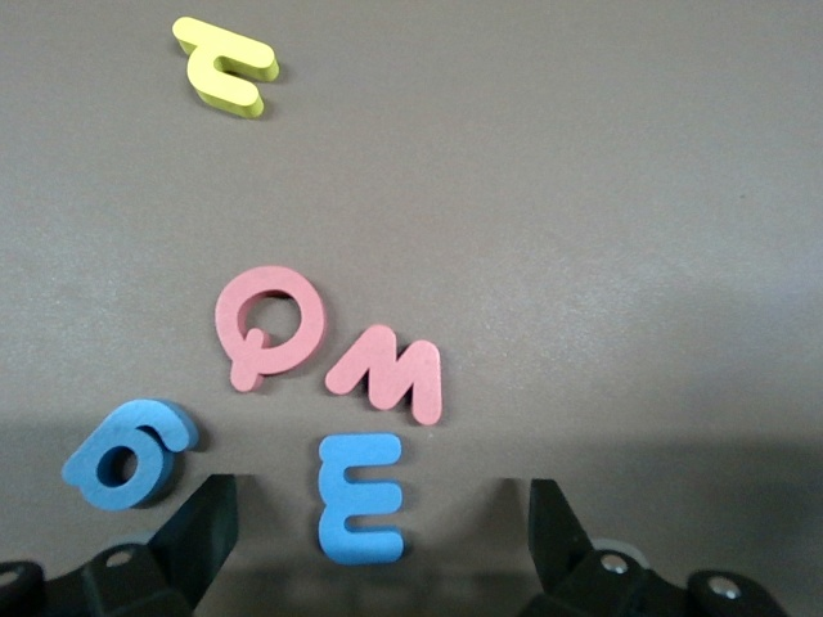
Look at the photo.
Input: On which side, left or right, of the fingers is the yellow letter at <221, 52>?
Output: left
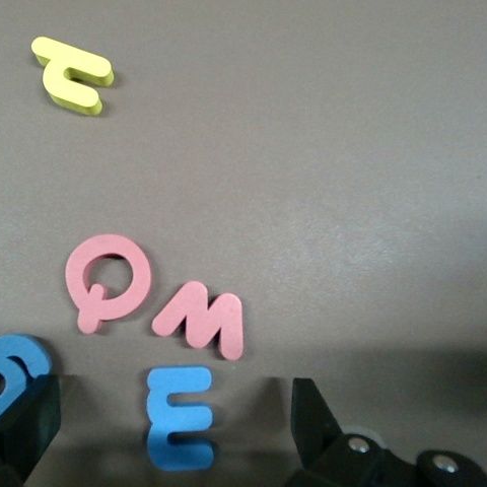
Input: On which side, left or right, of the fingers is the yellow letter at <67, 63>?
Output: left
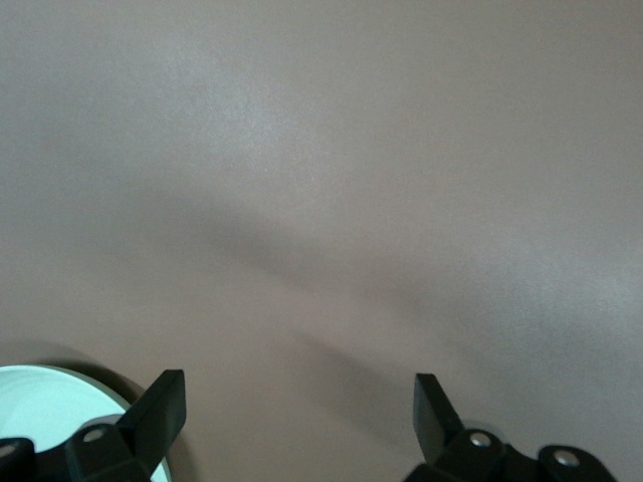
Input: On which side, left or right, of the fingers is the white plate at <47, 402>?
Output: left
